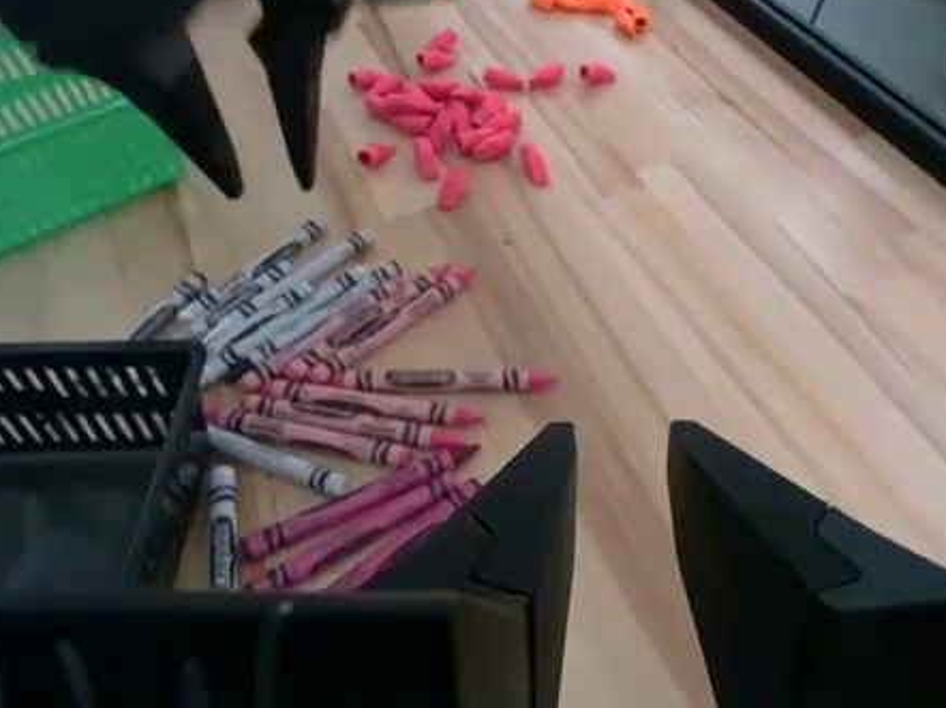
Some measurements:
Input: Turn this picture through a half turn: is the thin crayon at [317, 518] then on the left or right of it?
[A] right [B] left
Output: A
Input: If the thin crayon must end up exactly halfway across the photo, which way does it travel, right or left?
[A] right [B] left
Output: A
